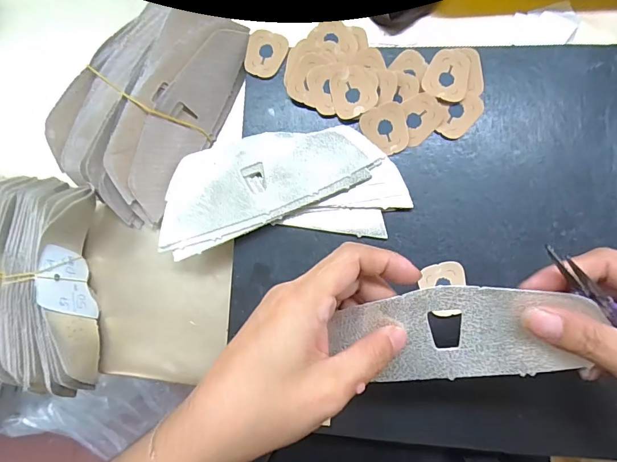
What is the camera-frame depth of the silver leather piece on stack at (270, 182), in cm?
31.1
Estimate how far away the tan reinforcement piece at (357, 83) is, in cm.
31.4
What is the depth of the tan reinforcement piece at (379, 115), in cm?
31.4
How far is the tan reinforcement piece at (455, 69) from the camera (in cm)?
31.0
